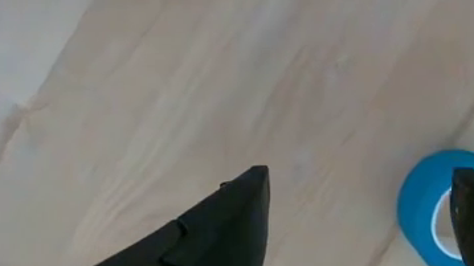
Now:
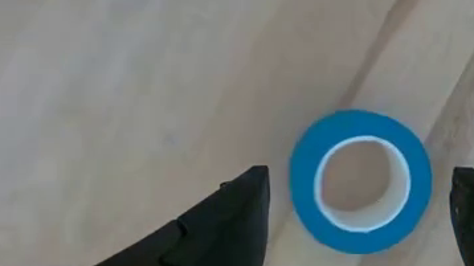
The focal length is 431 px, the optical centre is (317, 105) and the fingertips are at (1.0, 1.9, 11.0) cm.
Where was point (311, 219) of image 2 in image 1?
[423, 245]
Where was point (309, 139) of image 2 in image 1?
[417, 173]
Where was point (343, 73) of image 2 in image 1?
[451, 117]
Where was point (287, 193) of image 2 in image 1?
[393, 217]
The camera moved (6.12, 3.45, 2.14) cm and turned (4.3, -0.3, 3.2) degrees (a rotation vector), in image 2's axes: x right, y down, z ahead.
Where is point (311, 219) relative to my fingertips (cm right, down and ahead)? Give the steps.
Same point in image 1: (423, 245)
Lens distortion: small
Corrected for the turn = (423, 245) rotated by (-4.3, 0.3, -3.2) degrees = (437, 275)
Disparity in x = 437 - 311 = 126 px
Pixels from centre = 437 - 317 = 120 px
Depth = (focal length * move right - pixels from centre * move ahead) / disparity = (431 * 6.12 - 120 * 2.14) / 126 = (2637.72 - 256.8) / 126 = 2380.92 / 126 = 18.9 cm
Right of the camera = (x - centre x) * depth / focal length = (311 - 317) * 18.9 / 431 = -0.3 cm
Down from the camera = (y - centre y) * depth / focal length = (219 - 105) * 18.9 / 431 = 5.0 cm
Offset = (right, down, depth) - fingertips = (-0.3, 5.0, 18.9) - (1.0, 1.9, 11.0) = (-1.3, 3.1, 7.9) cm
Is that point where the fingertips would close? no
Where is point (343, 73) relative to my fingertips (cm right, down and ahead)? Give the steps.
Same point in image 1: (451, 117)
Lens distortion: small
Corrected for the turn = (451, 117) rotated by (-4.3, 0.3, -3.2) degrees = (455, 142)
Disparity in x = 455 - 343 = 112 px
Pixels from centre = 455 - 317 = 138 px
Depth = (focal length * move right - pixels from centre * move ahead) / disparity = (431 * 6.12 - 138 * 2.14) / 112 = (2637.72 - 295.32) / 112 = 2342.4 / 112 = 20.9 cm
Right of the camera = (x - centre x) * depth / focal length = (343 - 317) * 20.9 / 431 = 1.3 cm
Down from the camera = (y - centre y) * depth / focal length = (73 - 105) * 20.9 / 431 = -1.6 cm
Offset = (right, down, depth) - fingertips = (1.3, -1.6, 20.9) - (1.0, 1.9, 11.0) = (0.3, -3.5, 9.9) cm
Is that point where the fingertips would close? no
